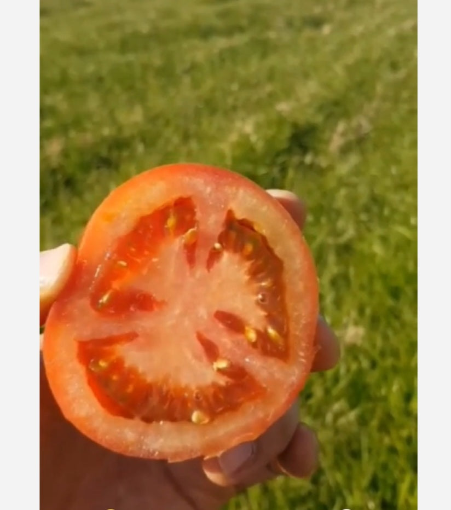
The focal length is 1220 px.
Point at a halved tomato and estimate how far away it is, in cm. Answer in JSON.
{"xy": [183, 315], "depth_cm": 31.6}
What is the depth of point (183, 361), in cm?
31.5
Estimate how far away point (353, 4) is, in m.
0.354
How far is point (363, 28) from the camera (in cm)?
35.7
